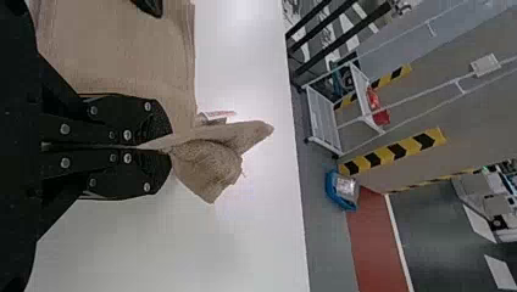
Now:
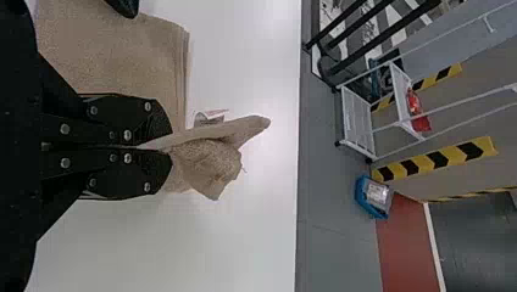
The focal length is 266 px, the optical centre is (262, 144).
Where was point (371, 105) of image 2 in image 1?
[334, 104]
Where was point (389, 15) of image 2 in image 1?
[343, 23]
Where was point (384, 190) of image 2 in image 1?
[351, 183]
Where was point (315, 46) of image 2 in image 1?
hidden
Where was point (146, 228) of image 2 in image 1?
[168, 187]
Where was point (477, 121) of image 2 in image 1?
[428, 113]
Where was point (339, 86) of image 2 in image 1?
[304, 87]
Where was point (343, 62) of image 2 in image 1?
[306, 64]
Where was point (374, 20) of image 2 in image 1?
[330, 27]
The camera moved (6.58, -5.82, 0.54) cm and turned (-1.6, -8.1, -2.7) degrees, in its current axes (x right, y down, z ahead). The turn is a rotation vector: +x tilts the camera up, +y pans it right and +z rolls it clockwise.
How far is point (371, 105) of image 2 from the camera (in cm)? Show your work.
In image 1: (334, 104)
Lens distortion: small
With the camera's turn undone = (334, 104) rotated by (1.6, 8.1, 2.7) degrees = (379, 99)
Disparity in x = 379 - 371 = 8 px, too small to triangulate
Depth ≈ 235.4 cm
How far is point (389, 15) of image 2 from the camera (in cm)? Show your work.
In image 1: (343, 23)
Lens distortion: small
With the camera's turn undone = (343, 23) rotated by (1.6, 8.1, 2.7) degrees = (394, 12)
Disparity in x = 394 - 389 = 5 px, too small to triangulate
Depth ≈ 403.5 cm
